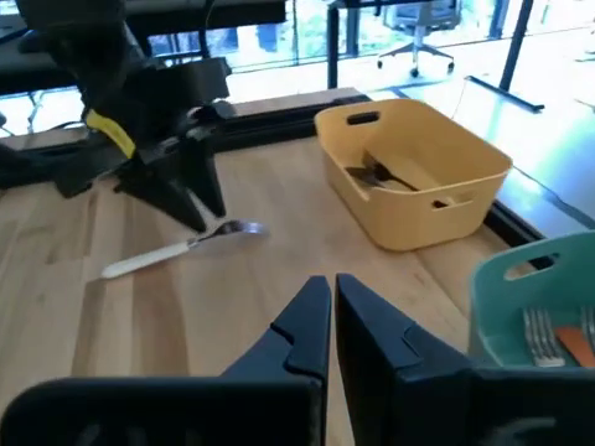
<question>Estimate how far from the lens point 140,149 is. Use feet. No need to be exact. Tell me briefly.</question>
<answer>Estimated at 1 foot.</answer>
